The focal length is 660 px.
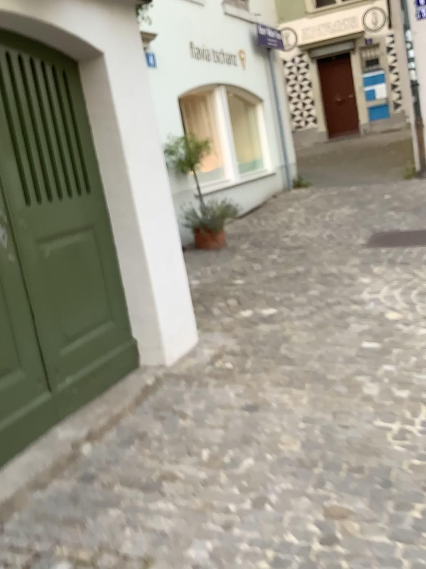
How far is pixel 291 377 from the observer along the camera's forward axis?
11.7 feet

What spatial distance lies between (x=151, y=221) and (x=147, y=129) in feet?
1.80

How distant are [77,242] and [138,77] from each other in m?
1.07

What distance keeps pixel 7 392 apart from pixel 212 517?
1145mm

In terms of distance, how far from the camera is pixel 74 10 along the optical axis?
3363 mm

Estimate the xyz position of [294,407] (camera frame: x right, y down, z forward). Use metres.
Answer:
(0.40, 0.60, 3.20)

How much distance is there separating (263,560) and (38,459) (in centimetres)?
123

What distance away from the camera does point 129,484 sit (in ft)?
8.72

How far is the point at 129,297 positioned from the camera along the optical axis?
12.7ft

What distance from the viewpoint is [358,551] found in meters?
2.11

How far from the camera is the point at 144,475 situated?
2.72m

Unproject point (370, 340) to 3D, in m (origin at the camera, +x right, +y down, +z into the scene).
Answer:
(0.96, 0.34, 4.00)

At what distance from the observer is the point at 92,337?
3633mm

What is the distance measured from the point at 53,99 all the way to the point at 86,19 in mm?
447

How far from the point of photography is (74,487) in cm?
267

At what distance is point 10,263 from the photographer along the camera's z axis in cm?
308

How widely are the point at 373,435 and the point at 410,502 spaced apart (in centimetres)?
52

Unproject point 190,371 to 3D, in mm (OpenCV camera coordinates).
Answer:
(-130, 505, 3843)
